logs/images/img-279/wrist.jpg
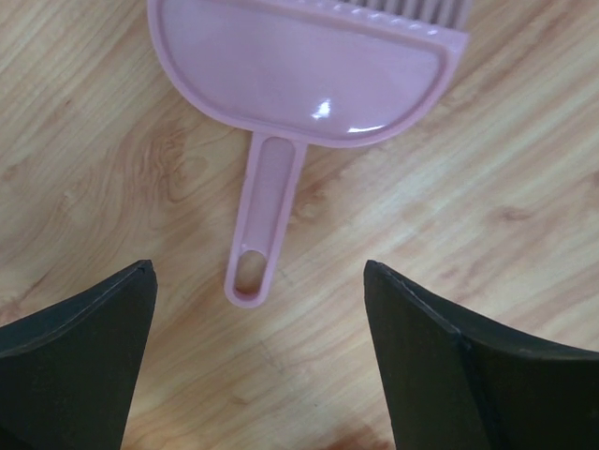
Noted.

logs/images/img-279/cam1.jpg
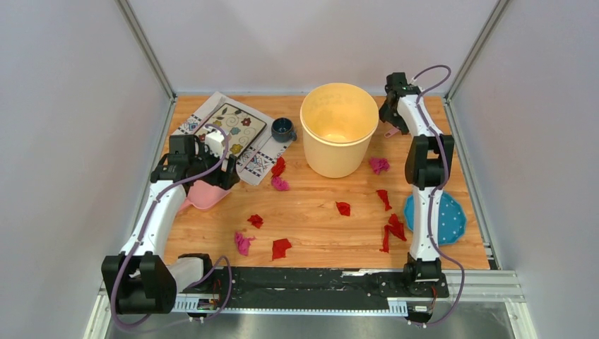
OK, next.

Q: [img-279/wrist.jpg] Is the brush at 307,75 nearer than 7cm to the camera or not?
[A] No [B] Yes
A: A
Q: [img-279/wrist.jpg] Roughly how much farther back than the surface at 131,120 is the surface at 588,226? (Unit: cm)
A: 3.2cm
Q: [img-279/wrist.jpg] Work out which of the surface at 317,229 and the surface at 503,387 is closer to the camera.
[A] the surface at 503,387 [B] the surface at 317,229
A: A
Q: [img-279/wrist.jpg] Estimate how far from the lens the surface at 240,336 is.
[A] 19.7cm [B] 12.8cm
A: A
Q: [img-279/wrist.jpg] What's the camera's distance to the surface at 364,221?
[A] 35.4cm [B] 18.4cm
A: B
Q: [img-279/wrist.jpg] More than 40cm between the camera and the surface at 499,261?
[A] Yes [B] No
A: B
